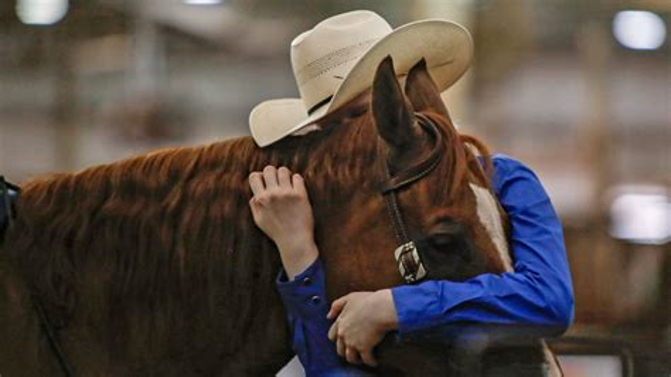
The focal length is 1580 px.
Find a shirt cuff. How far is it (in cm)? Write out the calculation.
Position in the image: (305, 292)
Opposite edges: (302, 272), (307, 316)
Size in the image = sqrt((307 - 302)^2 + (316 - 272)^2) = 44 px
Actual size ≈ 6.3 cm
Distance from the camera = focal length * actual size / size in the image = 1580 * 6.3 / 44 = 226.2 cm
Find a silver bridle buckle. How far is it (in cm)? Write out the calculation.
Position in the image: (409, 262)
Opposite edges: (402, 245), (415, 281)
Size in the image = sqrt((415 - 402)^2 + (281 - 245)^2) = 38 px
Actual size ≈ 5.3 cm
Distance from the camera = focal length * actual size / size in the image = 1580 * 5.3 / 38 = 220.4 cm
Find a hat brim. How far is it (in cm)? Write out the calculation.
Position in the image: (360, 77)
Opposite edges: (252, 131), (467, 31)
Size in the image = sqrt((467 - 252)^2 + (131 - 31)^2) = 237 px
Actual size ≈ 36.1 cm
Distance from the camera = focal length * actual size / size in the image = 1580 * 36.1 / 237 = 240.7 cm
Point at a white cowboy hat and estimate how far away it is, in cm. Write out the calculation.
Position in the image: (354, 67)
Opposite edges: (249, 115), (462, 27)
Size in the image = sqrt((462 - 249)^2 + (115 - 27)^2) = 230 px
Actual size ≈ 35.3 cm
Distance from the camera = focal length * actual size / size in the image = 1580 * 35.3 / 230 = 242.5 cm
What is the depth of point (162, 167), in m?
2.362
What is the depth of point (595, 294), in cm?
279.6
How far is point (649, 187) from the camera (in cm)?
288.5
